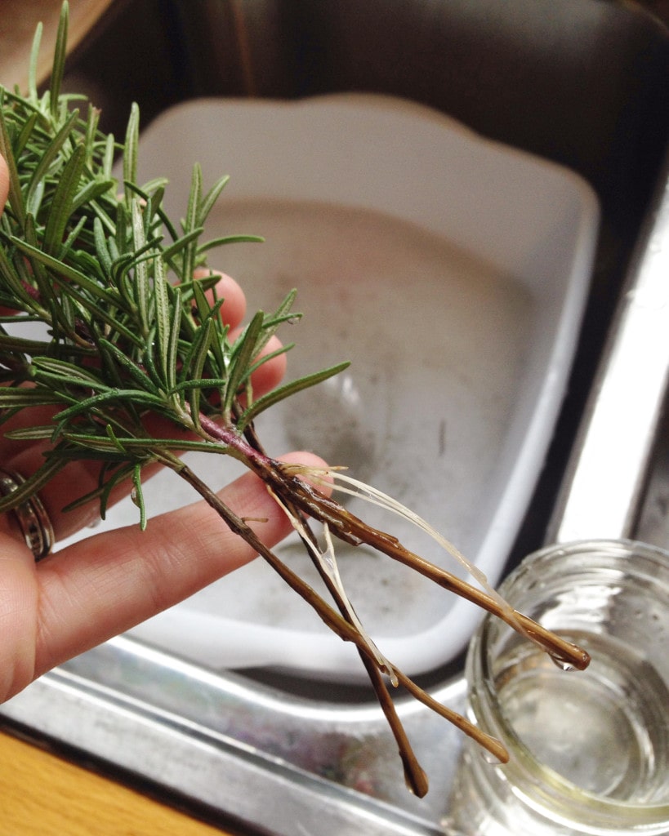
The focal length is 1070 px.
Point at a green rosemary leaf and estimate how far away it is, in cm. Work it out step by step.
Pixel: (163, 324)
Edge pixels: (156, 257), (168, 389)
Apparent size = sqrt((168 - 156)^2 + (389 - 257)^2) = 133 px
Real size: about 2.9 cm
Distance from the camera = focal length * real size / apparent size = 1070 * 2.9 / 133 = 23.3 cm
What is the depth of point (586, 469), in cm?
32.4
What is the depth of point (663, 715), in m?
0.288
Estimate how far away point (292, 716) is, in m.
0.294
